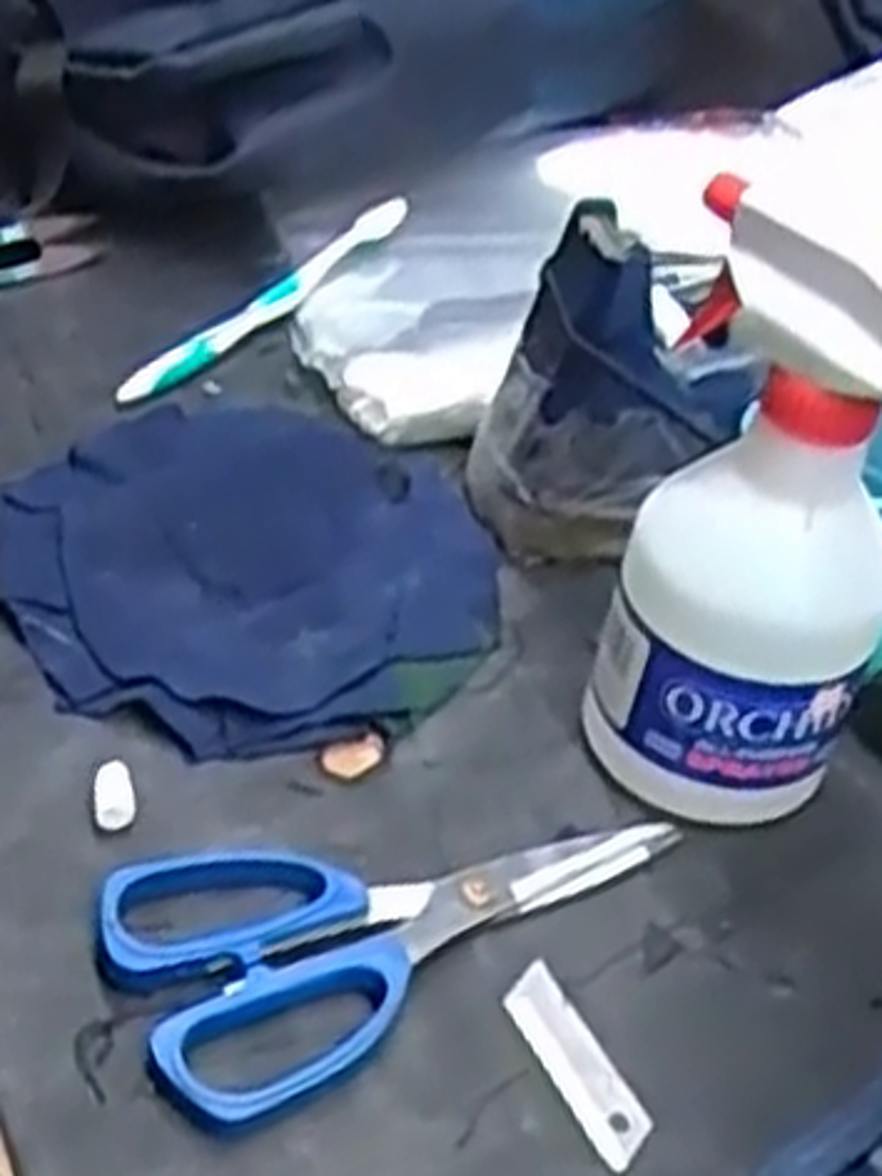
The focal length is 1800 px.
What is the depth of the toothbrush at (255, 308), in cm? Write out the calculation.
Edges: (120, 406), (408, 207)
Real size across the view ~ 14.5 cm
Size in pixels = sqrt((408 - 120)**2 + (406 - 207)**2) = 350 px
Depth = focal length * real size / size in pixels = 1800 * 14.5 / 350 = 74.6 cm
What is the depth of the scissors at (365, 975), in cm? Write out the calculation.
Edges: (104, 884), (672, 844)
Real size across the view ~ 16.3 cm
Size in pixels = sqrt((672 - 104)**2 + (884 - 844)**2) = 569 px
Depth = focal length * real size / size in pixels = 1800 * 16.3 / 569 = 51.6 cm
